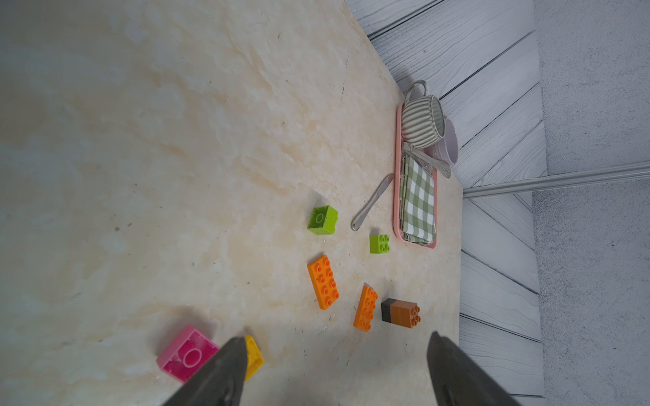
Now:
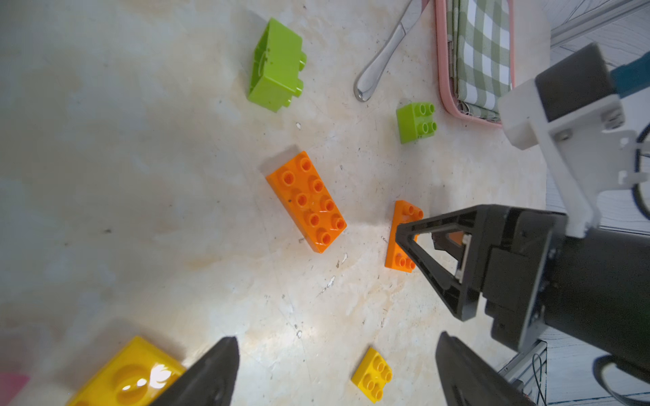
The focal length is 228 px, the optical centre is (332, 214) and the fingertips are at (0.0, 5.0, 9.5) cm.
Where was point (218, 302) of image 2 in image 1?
[276, 327]
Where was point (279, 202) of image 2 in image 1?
[310, 279]
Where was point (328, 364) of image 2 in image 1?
[315, 381]
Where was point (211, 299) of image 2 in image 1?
[274, 325]
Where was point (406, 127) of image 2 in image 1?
[373, 246]
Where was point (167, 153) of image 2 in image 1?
[275, 251]
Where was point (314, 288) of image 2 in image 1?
[316, 330]
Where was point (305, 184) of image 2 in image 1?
[325, 272]
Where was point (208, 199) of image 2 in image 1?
[283, 274]
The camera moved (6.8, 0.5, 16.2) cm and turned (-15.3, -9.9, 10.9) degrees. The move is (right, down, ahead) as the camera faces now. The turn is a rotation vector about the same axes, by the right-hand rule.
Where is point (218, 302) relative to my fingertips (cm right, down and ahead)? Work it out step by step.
Same point in image 1: (276, 327)
Lens distortion: small
Without the rotation = (276, 327) rotated by (15.3, 9.9, -10.9) degrees = (334, 261)
Shift in x = 334 − 218 = 116 px
Pixels from centre = 334 − 332 = 2 px
Depth = (focal length × move right − pixels from centre × move ahead) / shift = (228 × 6.8 − 2 × 16.2) / 116 = (1550.4 − 32.4) / 116 = 1518 / 116 = 13.1 cm
Right of the camera ≈ -6.6 cm
Down from the camera ≈ 4.7 cm
Offset = (right, down, depth) − fingertips = (-6.6, 4.7, 13.1) − (0.0, 5.0, 9.5) = (-6.6, -0.3, 3.6) cm
Would the fingertips close on that exact spot? no
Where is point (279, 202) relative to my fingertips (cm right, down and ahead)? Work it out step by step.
Same point in image 1: (310, 279)
Lens distortion: small
Without the rotation = (310, 279) rotated by (15.3, 9.9, -10.9) degrees = (356, 216)
Shift in x = 356 − 279 = 77 px
Pixels from centre = 356 − 332 = 24 px
Depth = (focal length × move right − pixels from centre × move ahead) / shift = (228 × 6.8 − 24 × 16.2) / 77 = (1550.4 − 388.8) / 77 = 1161.6 / 77 = 15.1 cm
Right of the camera = (x − centre x) × depth / focal length = (279 − 332) × 15.1 / 228 = -3.5 cm
Down from the camera = (y − centre y) × depth / focal length = (202 − 214) × 15.1 / 228 = -0.8 cm
Offset = (right, down, depth) − fingertips = (-3.5, -0.8, 15.1) − (0.0, 5.0, 9.5) = (-3.5, -5.8, 5.6) cm
Would the fingertips close on that exact spot? no
